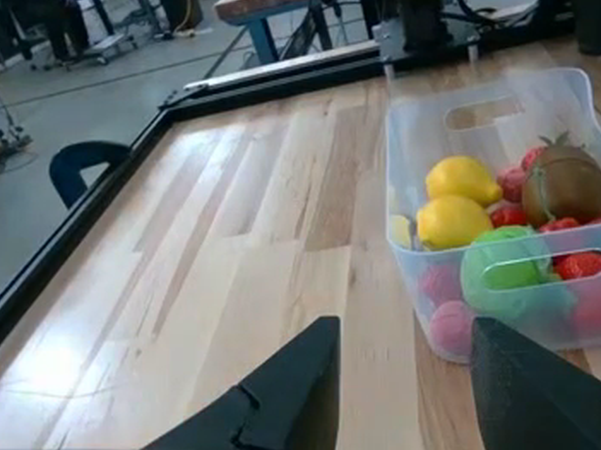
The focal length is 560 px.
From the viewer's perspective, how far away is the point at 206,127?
2.387 ft

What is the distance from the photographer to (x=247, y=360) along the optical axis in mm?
341

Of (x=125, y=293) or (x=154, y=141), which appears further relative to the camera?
(x=154, y=141)

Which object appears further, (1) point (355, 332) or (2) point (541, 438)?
(1) point (355, 332)

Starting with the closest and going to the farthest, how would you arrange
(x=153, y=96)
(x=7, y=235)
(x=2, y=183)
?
(x=7, y=235), (x=2, y=183), (x=153, y=96)

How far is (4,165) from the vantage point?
3833 millimetres

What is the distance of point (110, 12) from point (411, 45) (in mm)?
5171

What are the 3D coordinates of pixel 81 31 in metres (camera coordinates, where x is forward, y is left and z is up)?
(4.778, 1.748, 1.558)

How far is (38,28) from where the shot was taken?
16.049 feet

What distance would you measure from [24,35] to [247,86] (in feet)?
15.837

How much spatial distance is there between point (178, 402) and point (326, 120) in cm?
39.0

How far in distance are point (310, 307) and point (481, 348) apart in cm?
27.4

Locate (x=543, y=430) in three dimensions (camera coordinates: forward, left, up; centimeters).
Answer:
(7.0, -3.3, -2.8)

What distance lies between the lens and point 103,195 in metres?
0.607

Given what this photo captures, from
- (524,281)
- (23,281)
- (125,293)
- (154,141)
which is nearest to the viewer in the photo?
(524,281)

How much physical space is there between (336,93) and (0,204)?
9.986ft

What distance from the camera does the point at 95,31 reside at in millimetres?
5081

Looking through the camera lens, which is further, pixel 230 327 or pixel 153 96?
pixel 153 96

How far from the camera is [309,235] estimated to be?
17.31 inches

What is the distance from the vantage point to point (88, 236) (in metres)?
0.555

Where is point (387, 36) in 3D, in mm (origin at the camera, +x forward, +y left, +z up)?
(723, -116, 244)

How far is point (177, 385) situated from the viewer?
0.342 m

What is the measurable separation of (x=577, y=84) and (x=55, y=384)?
0.400 metres
